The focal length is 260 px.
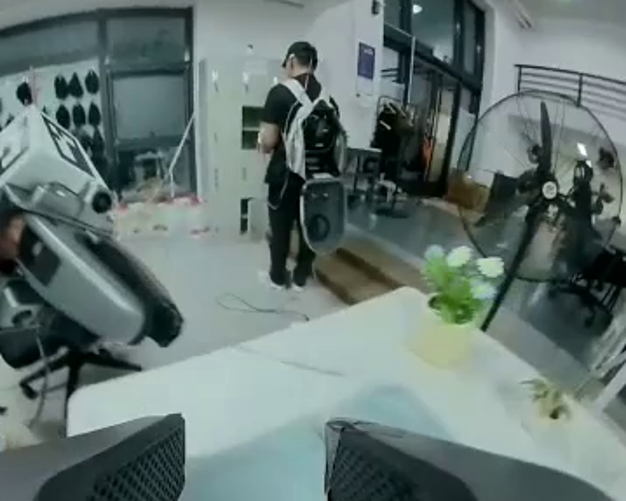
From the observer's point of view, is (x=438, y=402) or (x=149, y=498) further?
(x=438, y=402)

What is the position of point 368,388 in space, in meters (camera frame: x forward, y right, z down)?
(0.337, 0.083, 0.186)

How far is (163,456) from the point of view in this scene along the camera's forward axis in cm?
6.0

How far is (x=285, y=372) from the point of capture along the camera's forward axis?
0.337 metres

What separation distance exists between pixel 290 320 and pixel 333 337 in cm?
125.5

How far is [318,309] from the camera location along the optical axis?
1787 mm

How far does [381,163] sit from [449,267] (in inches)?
149.55

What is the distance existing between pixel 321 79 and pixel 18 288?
11.591 feet

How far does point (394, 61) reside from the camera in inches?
151.43

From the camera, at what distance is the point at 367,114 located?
3515 millimetres

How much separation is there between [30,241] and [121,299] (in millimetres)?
72

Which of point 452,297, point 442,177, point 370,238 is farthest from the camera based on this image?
point 442,177

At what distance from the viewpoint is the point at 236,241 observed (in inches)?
104.89

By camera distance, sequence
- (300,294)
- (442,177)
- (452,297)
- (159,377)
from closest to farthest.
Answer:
1. (159,377)
2. (452,297)
3. (300,294)
4. (442,177)

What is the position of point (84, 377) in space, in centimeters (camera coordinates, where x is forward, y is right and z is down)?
(88.1, -110.2, 60.4)

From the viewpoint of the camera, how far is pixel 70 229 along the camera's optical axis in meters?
0.125

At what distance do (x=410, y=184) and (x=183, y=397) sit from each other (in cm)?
492.7

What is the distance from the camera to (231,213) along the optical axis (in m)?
2.556

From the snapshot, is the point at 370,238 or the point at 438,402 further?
the point at 370,238

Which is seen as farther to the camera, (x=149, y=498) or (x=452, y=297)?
(x=452, y=297)

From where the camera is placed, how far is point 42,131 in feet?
0.370

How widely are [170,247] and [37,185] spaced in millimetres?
2569

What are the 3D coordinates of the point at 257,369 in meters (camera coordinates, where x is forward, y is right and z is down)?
(0.333, -0.073, 0.163)
